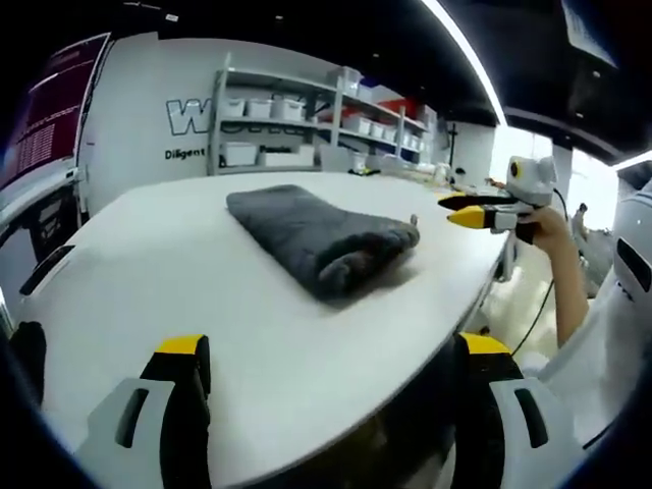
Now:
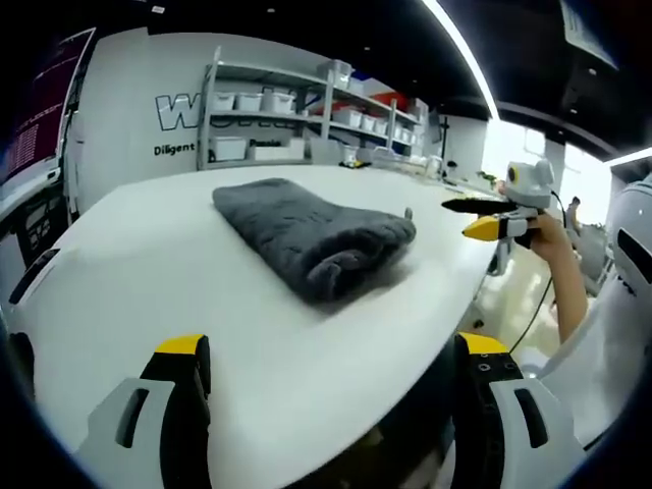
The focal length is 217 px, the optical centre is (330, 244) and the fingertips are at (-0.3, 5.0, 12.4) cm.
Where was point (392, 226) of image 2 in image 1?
[397, 230]
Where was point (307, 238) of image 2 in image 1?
[317, 241]
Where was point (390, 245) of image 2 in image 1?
[395, 248]
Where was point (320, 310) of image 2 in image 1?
[327, 308]
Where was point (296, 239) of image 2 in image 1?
[308, 242]
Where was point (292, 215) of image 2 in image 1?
[303, 220]
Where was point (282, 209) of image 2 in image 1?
[294, 214]
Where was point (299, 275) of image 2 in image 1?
[310, 275]
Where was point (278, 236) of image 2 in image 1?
[291, 239]
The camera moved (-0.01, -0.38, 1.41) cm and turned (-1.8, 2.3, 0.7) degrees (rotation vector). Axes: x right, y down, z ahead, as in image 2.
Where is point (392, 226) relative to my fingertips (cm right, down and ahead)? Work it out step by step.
Match in image 1: (397, 230)
Lens distortion: small
Corrected for the turn = (397, 230) rotated by (1.8, -2.3, -0.7) degrees = (388, 223)
Disparity in x = 388 - 392 = -4 px, too small to triangulate
Estimated depth: about 19.8 cm
Right of the camera: about 5.8 cm
Down from the camera: about -1.7 cm
Offset = (right, down, depth) - fingertips = (5.8, -1.7, 19.8) - (-0.3, 5.0, 12.4) = (6.1, -6.7, 7.4) cm
Between the fingers? no
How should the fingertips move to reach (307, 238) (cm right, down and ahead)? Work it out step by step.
Match in image 1: (317, 241)
Lens distortion: small
Corrected for the turn = (317, 241) rotated by (1.8, -2.3, -0.7) degrees = (308, 234)
Disparity in y = 234 - 238 = -4 px, too small to triangulate
Estimated depth: about 19.1 cm
Right of the camera = (x - centre x) * depth / focal length = (307 - 330) * 19.1 / 217 = -2.0 cm
Down from the camera = (y - centre y) * depth / focal length = (238 - 244) * 19.1 / 217 = -0.5 cm
Offset = (right, down, depth) - fingertips = (-2.0, -0.5, 19.1) - (-0.3, 5.0, 12.4) = (-1.7, -5.5, 6.7) cm
Between the fingers? no
